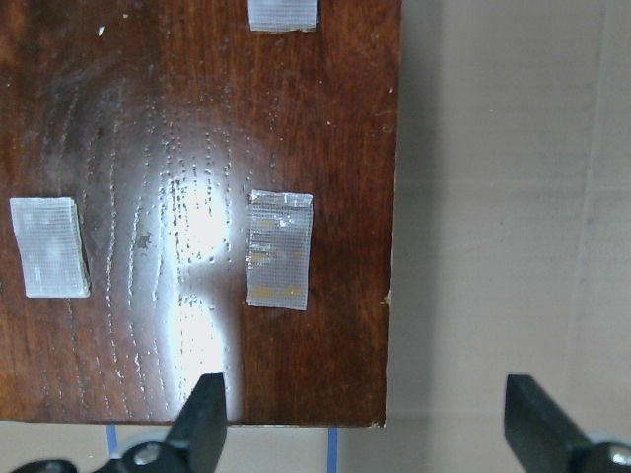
Query: what is distance of the spot at pixel (261, 130) to the camera
Result: 22.2 centimeters
Query: what is distance of the spot at pixel (308, 51) to the camera
Result: 21.4 centimeters
Query: what is distance of the spot at pixel (508, 127) to the camera
Result: 41.5 centimeters
Query: what is distance of the spot at pixel (611, 133) to the camera
Result: 41.7 centimeters
Query: what is distance of the spot at pixel (288, 234) to the camera
Result: 23.1 centimeters
Query: what is distance of the spot at pixel (449, 129) to the camera
Result: 41.6 centimeters
Query: Checking: how far is the spot at pixel (11, 227) from my camera right now?
Result: 23.1 centimeters
